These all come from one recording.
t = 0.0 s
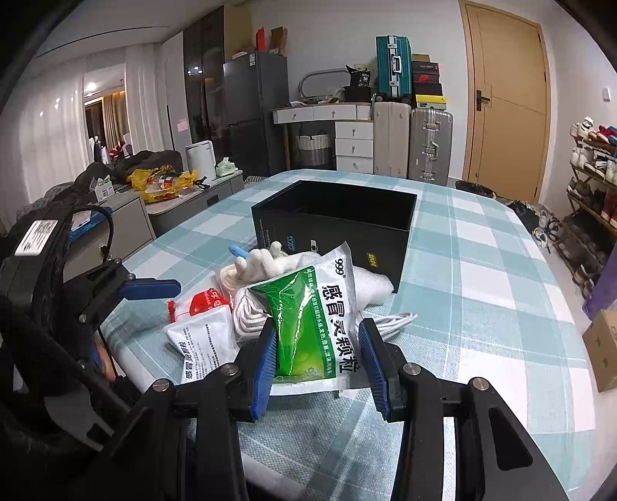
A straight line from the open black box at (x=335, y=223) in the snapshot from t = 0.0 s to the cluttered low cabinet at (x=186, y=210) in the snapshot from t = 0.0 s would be 96.6cm long.
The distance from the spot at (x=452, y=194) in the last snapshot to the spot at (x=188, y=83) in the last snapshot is 358.5cm.
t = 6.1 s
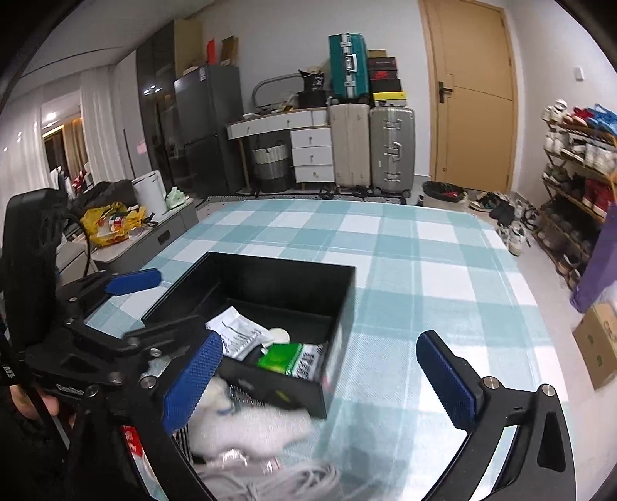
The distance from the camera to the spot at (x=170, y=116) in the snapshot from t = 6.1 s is 200.2cm.
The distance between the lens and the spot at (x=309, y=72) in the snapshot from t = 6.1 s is 156.9cm.
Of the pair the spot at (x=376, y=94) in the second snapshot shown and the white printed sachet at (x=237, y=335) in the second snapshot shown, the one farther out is the spot at (x=376, y=94) in the second snapshot shown.
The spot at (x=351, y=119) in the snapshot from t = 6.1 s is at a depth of 160.4cm.
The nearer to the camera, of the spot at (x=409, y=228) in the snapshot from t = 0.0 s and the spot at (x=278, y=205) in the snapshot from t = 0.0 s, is the spot at (x=409, y=228) in the snapshot from t = 0.0 s.
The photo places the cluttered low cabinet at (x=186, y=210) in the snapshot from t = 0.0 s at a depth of 94.2cm.
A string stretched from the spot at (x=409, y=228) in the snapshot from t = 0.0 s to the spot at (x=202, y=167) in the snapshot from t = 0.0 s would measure 119.5cm.
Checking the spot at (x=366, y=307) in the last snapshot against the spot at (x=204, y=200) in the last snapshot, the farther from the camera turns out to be the spot at (x=204, y=200) in the last snapshot.
